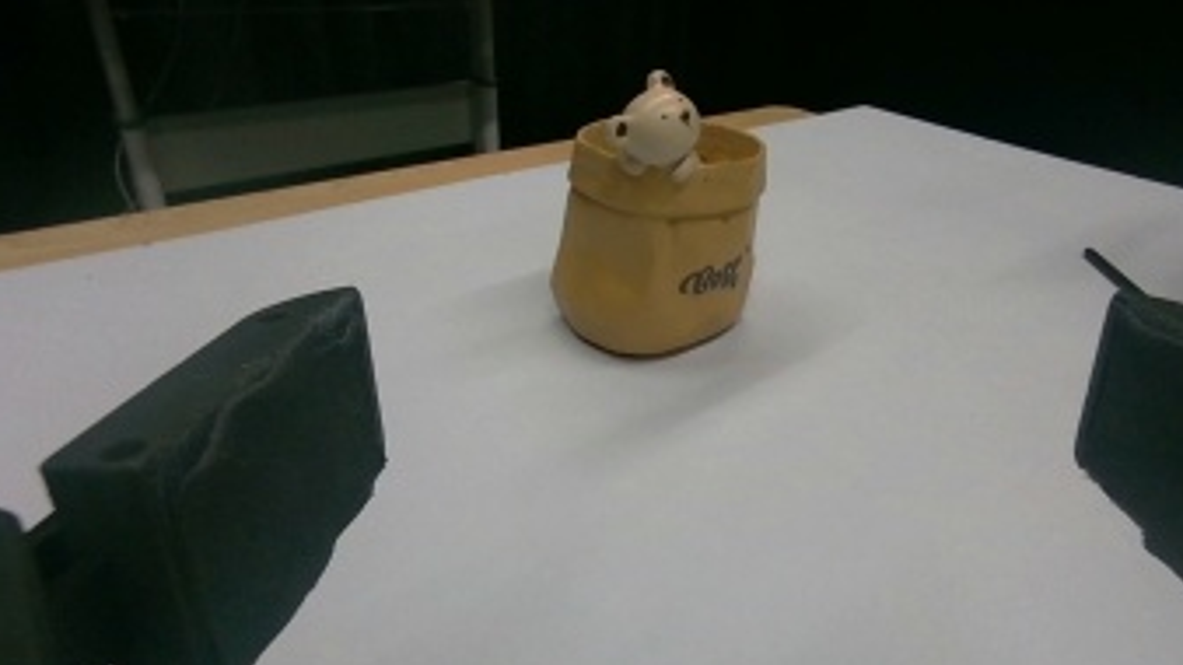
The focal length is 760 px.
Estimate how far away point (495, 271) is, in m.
0.366
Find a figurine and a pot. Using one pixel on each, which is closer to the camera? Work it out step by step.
Figurine: at (656, 120), depth ≈ 25.1 cm
Pot: at (656, 246), depth ≈ 27.9 cm
Depths: 25.1 < 27.9
Closer to the camera: figurine
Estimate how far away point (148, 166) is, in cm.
143.9
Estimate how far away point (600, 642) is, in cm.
18.9
